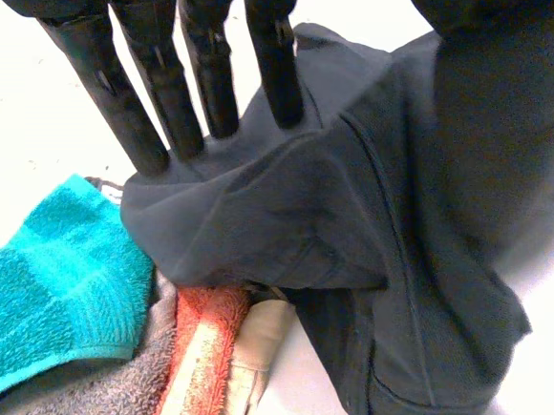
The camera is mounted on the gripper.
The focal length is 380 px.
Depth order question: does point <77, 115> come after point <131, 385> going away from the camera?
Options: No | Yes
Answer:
Yes
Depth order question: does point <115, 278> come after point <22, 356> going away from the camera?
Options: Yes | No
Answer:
Yes
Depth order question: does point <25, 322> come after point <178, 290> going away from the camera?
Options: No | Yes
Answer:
No
